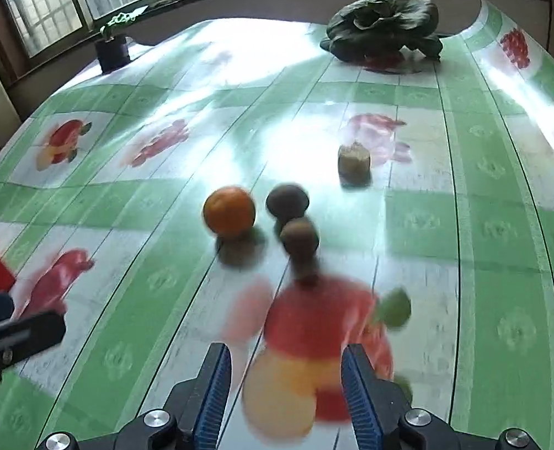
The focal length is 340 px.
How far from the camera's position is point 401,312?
15.5 centimetres

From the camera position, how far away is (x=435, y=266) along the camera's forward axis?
0.17m

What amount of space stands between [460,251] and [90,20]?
1919mm

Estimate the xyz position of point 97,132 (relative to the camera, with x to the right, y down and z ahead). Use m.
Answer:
(-0.239, -0.132, 0.403)

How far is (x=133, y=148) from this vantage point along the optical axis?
355 mm

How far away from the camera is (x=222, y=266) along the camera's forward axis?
0.20m

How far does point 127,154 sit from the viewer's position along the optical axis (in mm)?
349

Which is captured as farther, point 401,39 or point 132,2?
point 132,2

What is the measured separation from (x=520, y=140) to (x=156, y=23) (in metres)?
1.46

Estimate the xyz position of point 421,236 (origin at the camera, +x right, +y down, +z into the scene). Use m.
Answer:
(0.085, 0.005, 0.187)

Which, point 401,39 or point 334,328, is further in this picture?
point 401,39

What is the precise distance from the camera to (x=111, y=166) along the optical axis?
339mm

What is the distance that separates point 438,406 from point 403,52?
481mm

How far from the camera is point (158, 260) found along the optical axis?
0.22 m

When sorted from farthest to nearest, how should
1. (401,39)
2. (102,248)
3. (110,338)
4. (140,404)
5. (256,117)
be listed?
(401,39)
(256,117)
(102,248)
(110,338)
(140,404)

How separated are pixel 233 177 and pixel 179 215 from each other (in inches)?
2.04

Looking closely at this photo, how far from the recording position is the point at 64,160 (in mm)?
382

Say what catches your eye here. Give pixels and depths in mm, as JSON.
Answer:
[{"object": "orange", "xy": [229, 211], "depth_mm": 197}, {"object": "small black pot", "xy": [113, 49], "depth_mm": 493}, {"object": "tablecloth", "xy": [470, 229], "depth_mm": 183}]
